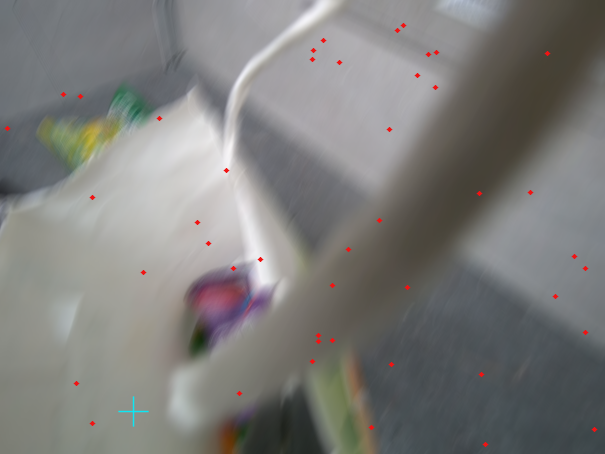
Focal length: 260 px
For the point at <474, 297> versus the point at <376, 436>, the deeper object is the point at <474, 297>.
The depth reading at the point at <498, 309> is 16.7 inches.
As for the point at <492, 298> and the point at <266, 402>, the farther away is the point at <492, 298>.
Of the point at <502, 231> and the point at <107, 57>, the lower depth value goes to the point at <502, 231>.
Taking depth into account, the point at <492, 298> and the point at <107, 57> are 36.2 inches apart.
